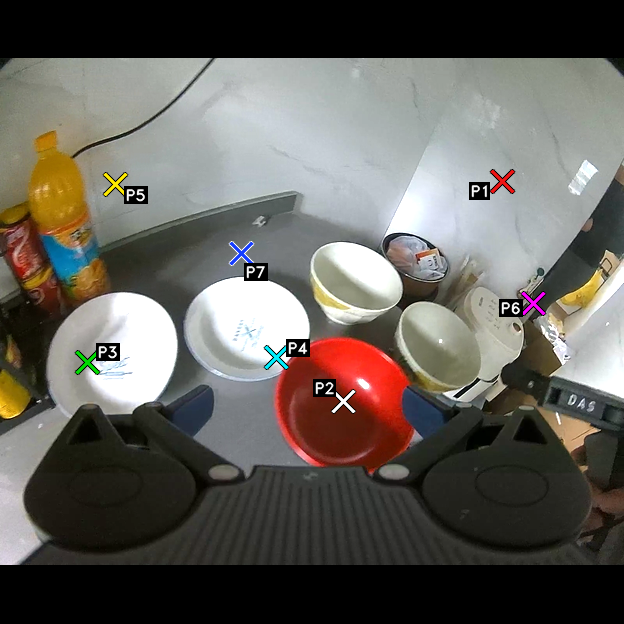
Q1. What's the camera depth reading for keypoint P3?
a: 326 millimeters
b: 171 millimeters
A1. a

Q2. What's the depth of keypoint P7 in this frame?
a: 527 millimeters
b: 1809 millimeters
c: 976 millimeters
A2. a

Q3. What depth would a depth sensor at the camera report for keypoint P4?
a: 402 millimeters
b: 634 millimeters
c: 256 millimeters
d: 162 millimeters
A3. a

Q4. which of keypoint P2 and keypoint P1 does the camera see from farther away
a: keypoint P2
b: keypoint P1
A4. b

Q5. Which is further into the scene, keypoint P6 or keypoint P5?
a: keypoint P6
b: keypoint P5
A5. a

